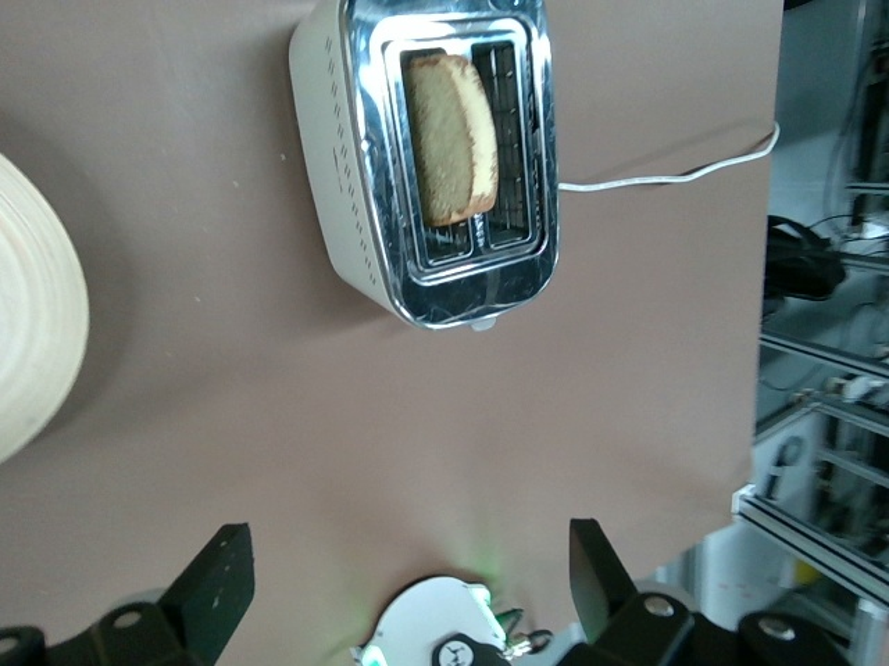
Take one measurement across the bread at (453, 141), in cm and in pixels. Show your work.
Physical size ~ 10.1 cm
Edges: (441, 53), (465, 219)
Size in pixels = sqrt((465 - 441)**2 + (219 - 53)**2) = 168 px
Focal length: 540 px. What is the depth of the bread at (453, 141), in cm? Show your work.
Distance from the camera = focal length * physical size / size in pixels = 540 * 10.1 / 168 = 32.5 cm
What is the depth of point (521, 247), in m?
0.415
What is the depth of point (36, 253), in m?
0.393
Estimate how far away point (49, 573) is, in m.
0.491
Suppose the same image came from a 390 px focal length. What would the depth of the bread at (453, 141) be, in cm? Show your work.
Distance from the camera = focal length * physical size / size in pixels = 390 * 10.1 / 168 = 23.4 cm
